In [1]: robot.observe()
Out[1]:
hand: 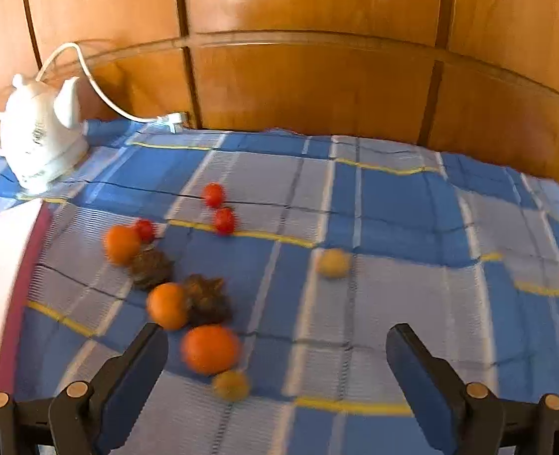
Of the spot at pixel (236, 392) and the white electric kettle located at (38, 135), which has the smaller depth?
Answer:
spot at pixel (236, 392)
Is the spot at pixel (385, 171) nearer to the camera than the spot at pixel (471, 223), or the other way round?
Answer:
spot at pixel (471, 223)
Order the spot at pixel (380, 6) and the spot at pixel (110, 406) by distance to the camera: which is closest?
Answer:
spot at pixel (110, 406)
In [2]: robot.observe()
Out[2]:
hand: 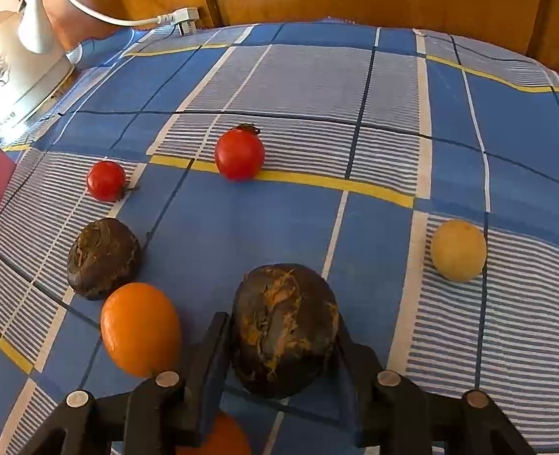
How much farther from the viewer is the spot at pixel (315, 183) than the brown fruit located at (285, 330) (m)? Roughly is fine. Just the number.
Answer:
0.07
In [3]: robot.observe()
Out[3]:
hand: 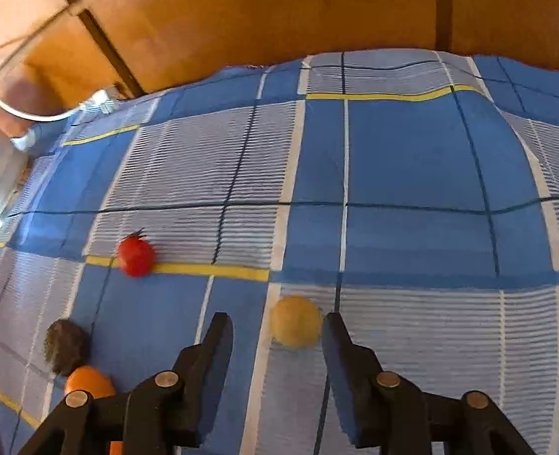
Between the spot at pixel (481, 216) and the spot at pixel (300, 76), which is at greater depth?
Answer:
spot at pixel (300, 76)
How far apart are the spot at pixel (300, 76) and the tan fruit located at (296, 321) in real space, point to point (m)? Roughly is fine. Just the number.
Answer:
0.22
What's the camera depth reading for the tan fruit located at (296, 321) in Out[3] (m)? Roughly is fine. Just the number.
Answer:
0.14
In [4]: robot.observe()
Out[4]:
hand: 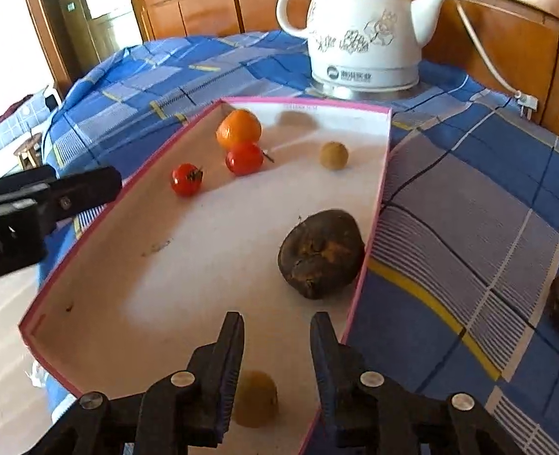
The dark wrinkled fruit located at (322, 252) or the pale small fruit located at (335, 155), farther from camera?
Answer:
pale small fruit
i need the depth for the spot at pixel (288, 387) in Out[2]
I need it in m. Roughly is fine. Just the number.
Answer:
0.09
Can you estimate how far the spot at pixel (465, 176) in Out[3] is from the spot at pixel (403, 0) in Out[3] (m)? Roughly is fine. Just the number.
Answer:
0.20
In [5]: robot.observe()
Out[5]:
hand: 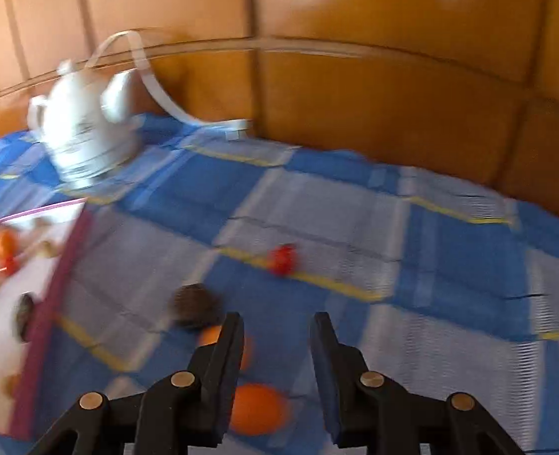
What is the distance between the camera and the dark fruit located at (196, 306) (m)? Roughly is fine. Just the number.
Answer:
0.24
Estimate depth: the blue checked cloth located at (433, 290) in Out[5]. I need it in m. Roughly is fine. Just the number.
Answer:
0.27
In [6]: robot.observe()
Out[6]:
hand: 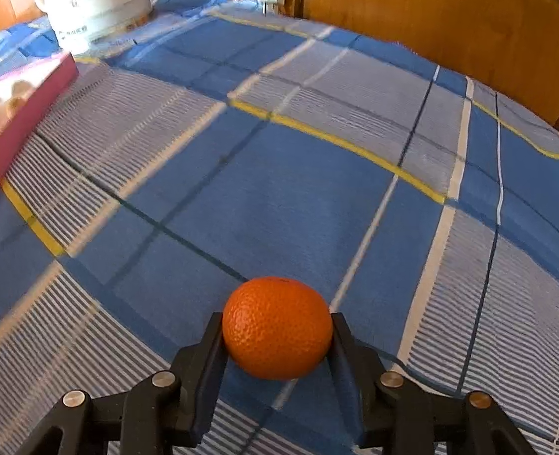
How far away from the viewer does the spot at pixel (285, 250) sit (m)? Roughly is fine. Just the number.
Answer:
0.15
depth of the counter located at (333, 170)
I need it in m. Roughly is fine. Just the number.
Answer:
0.18
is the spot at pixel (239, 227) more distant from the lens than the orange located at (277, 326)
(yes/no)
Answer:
Yes.
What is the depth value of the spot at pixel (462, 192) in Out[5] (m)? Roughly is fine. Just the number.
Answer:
0.37
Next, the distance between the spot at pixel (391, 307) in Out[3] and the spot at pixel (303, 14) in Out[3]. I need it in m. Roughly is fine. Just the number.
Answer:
0.28
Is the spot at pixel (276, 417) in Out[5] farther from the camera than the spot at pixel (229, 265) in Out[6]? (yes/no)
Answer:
Yes.
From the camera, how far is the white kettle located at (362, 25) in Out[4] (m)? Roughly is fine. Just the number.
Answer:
0.28
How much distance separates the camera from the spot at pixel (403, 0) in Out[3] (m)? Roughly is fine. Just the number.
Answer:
0.22
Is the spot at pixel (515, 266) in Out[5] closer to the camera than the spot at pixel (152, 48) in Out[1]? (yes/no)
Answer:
Yes.
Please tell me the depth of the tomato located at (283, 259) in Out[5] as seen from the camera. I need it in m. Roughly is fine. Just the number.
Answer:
0.28
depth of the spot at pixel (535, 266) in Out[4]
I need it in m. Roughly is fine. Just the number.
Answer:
0.16
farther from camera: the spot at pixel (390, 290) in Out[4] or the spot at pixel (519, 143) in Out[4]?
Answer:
spot at pixel (519, 143) in Out[4]
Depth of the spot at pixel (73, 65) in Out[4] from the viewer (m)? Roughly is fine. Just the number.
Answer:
2.86
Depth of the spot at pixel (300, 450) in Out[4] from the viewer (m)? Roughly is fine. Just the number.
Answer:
0.09
